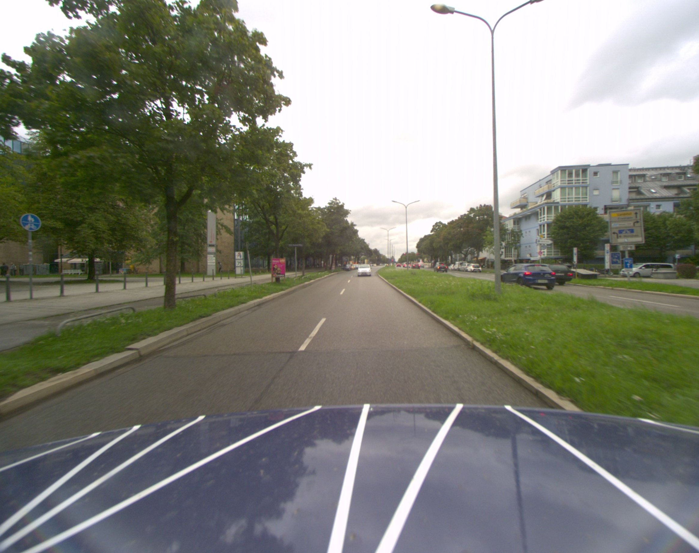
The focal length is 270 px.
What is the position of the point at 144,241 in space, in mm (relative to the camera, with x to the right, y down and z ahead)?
(-16991, -3002, 24162)

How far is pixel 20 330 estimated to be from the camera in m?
7.03

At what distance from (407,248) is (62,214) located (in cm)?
3373

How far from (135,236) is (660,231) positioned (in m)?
59.9

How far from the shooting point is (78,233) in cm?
2189

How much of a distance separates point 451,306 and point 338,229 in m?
41.1

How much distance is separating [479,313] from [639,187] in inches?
2185

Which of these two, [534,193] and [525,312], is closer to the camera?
[525,312]

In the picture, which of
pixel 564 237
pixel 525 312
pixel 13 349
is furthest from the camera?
pixel 564 237

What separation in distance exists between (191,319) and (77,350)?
238cm

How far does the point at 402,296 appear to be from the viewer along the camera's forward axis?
13.3 metres

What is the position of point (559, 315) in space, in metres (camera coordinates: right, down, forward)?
(5.75, 1.06, 7.16)

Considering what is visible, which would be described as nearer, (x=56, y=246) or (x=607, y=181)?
(x=56, y=246)

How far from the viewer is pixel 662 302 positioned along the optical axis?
34.3 ft

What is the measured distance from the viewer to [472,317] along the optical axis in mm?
6981

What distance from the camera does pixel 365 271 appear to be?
3290 cm

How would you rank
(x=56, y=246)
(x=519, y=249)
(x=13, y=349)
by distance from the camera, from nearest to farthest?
(x=13, y=349) → (x=56, y=246) → (x=519, y=249)

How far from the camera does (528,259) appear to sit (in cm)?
4688

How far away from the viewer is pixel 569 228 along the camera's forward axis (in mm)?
38348

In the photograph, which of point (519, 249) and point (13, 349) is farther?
point (519, 249)

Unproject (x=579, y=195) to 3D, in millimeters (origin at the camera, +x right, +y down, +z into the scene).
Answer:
(35749, -12560, 39764)

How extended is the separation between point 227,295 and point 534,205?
55836mm

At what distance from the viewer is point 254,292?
13.4m
